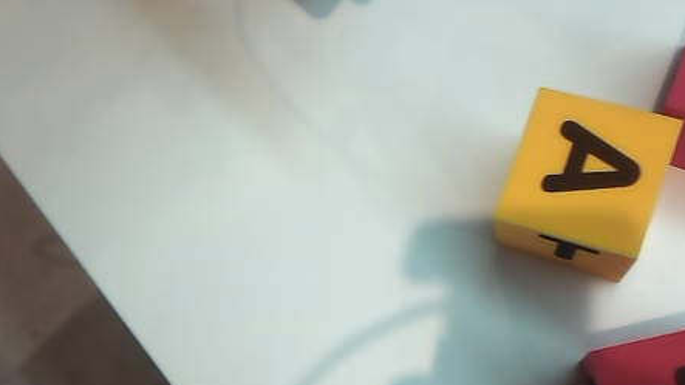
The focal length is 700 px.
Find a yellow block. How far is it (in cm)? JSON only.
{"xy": [592, 158], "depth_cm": 24.0}
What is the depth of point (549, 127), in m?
0.246
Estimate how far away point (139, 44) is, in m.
0.349
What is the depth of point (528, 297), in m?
0.285
